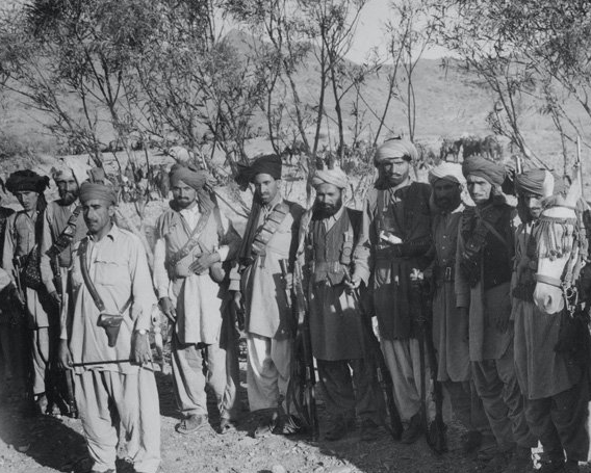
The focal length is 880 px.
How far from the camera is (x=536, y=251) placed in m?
4.90

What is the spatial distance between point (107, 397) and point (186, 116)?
758 centimetres

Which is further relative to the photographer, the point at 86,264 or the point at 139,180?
the point at 139,180

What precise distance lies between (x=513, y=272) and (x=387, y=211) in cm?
122

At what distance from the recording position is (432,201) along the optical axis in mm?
5974

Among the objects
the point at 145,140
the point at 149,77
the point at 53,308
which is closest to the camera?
the point at 53,308

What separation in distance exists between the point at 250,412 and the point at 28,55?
9.14 metres

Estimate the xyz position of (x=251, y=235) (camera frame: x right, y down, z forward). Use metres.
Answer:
(-0.34, -0.01, 6.76)

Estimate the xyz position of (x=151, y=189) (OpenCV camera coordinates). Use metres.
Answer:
(-3.88, -1.26, 23.78)

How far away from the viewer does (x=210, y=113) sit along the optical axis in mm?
13086

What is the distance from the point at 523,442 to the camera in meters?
5.47

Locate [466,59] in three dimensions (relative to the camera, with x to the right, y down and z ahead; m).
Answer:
(2.25, -2.32, 11.60)

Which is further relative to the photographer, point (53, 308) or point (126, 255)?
point (53, 308)

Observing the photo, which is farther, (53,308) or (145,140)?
(145,140)

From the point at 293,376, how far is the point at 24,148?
34517mm

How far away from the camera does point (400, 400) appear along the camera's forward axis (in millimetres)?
6337

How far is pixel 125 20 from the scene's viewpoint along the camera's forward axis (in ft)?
40.6

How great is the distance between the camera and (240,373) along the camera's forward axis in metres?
8.37

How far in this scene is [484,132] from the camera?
45.7m

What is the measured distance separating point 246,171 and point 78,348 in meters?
1.93

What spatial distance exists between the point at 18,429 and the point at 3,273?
1.64 meters

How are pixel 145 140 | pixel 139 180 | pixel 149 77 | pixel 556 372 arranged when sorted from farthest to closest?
pixel 139 180 → pixel 145 140 → pixel 149 77 → pixel 556 372

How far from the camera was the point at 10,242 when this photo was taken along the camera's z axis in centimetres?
738
